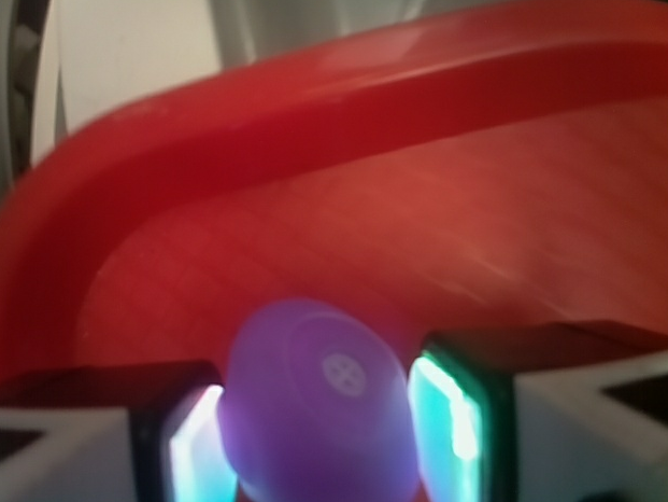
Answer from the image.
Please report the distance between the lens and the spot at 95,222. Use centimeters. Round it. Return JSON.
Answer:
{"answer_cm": 7}
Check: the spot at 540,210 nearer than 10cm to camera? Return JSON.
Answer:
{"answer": true}
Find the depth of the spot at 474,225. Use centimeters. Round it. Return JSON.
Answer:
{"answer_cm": 8}
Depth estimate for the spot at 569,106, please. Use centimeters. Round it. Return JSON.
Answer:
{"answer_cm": 8}
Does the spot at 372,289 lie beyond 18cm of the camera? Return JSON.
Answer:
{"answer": false}
